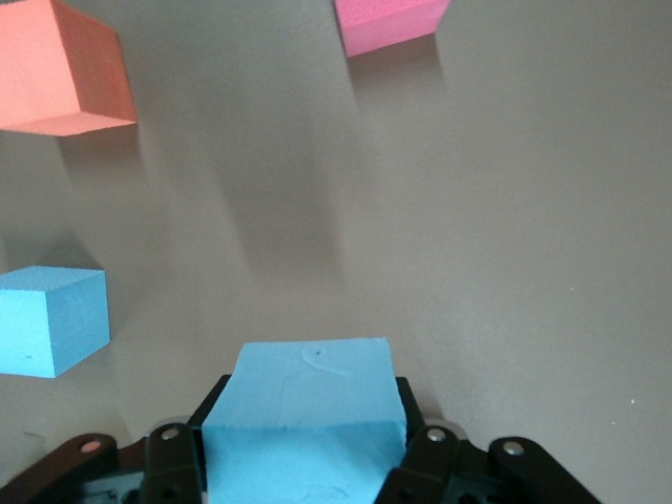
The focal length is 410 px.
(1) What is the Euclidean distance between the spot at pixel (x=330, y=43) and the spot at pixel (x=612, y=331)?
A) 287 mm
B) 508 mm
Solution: A) 287 mm
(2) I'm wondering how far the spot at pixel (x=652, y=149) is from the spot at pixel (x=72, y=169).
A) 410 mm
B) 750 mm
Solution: A) 410 mm
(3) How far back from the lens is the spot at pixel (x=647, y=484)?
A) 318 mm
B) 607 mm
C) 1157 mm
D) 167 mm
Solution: A) 318 mm
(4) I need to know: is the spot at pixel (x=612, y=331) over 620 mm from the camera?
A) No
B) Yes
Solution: A) No
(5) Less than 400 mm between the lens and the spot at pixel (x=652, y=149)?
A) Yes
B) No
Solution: A) Yes
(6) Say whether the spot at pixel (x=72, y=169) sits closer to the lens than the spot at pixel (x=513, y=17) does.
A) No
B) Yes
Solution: A) No
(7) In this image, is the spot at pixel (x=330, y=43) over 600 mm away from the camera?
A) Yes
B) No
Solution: B) No
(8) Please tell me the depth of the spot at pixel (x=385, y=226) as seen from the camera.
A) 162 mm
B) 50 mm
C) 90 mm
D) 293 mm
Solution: D) 293 mm
